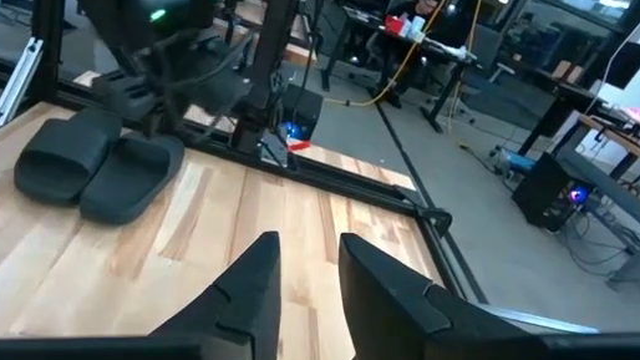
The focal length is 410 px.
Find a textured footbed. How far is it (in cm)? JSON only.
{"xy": [140, 168], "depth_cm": 59.7}
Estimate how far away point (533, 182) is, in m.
3.442
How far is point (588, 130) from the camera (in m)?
3.465
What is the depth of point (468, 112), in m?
4.885
